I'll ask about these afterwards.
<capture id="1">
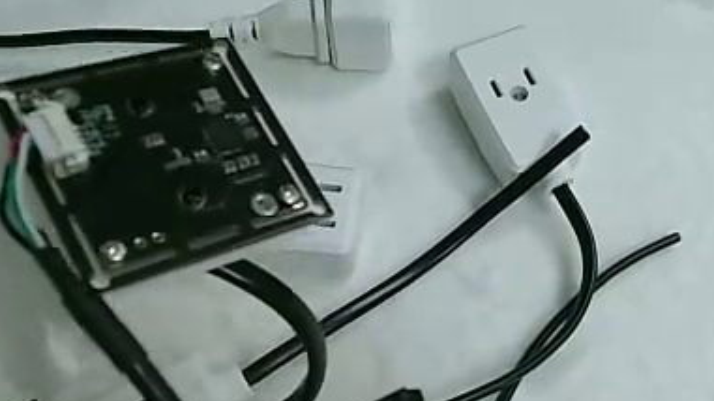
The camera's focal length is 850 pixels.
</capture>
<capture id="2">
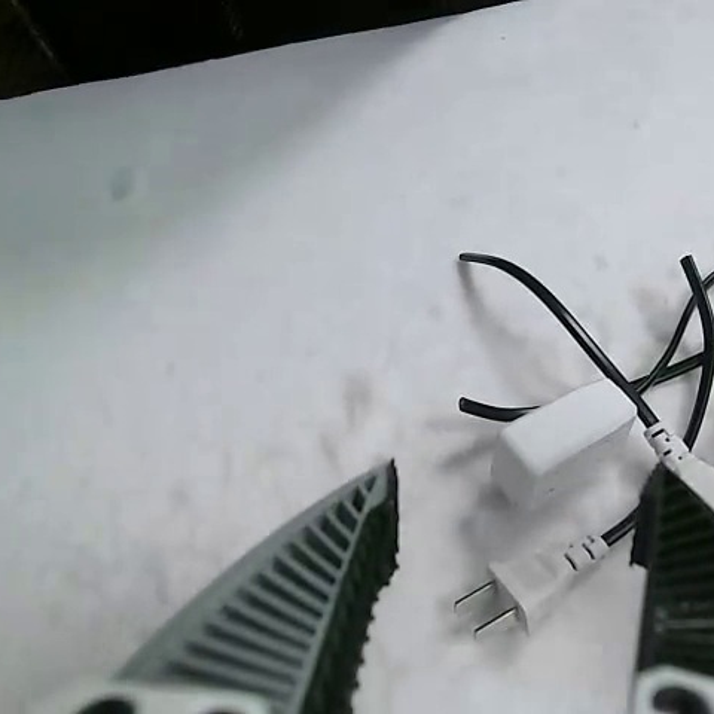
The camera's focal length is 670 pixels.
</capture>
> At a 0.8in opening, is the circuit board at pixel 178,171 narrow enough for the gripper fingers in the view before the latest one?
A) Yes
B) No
B
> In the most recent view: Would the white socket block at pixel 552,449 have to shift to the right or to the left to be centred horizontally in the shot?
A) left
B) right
A
